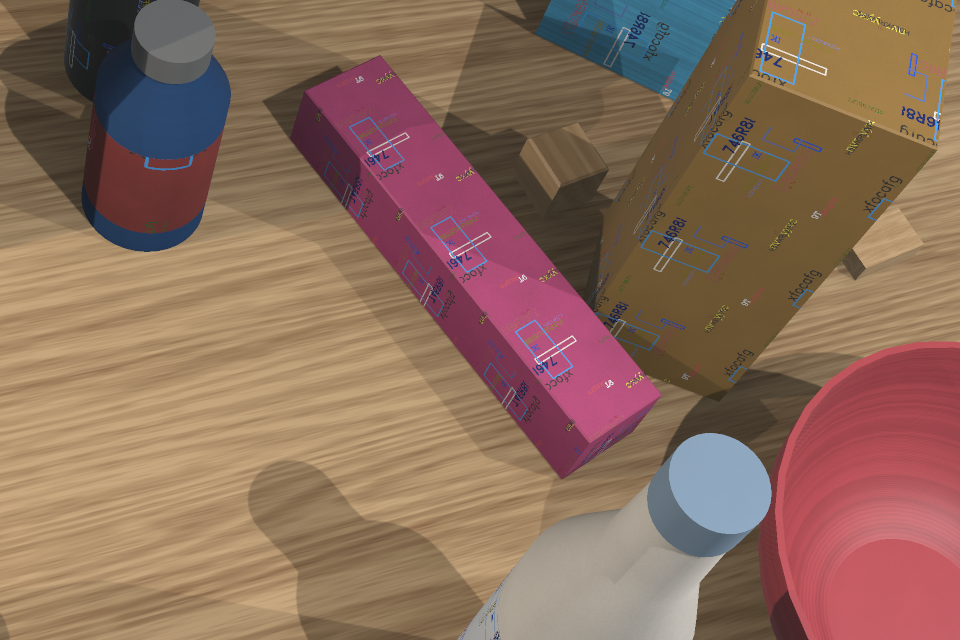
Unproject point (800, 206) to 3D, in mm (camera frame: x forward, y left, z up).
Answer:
(636, -120, 42)

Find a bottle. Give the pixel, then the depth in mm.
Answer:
(155, 129), 647 mm

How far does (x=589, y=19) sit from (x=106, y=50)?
23.5 cm

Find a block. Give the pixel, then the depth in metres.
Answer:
(883, 245), 0.815 metres

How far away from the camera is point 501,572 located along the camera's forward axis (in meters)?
0.690

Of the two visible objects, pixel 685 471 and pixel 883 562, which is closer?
pixel 685 471

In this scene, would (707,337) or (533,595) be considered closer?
(533,595)

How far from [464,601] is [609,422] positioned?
0.093m

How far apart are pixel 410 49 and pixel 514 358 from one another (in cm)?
18.7

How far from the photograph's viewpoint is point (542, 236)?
0.778 metres

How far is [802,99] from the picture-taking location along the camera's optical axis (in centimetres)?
58.9

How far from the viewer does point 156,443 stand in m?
0.677

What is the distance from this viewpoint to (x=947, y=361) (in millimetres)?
716

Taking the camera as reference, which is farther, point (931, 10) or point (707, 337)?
point (707, 337)

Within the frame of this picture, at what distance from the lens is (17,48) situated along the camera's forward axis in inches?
29.55

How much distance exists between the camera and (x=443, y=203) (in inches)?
28.54

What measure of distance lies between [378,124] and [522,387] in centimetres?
13.1

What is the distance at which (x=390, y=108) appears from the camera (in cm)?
74.2

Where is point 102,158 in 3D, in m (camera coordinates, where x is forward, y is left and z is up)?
(0.674, 0.149, 0.064)
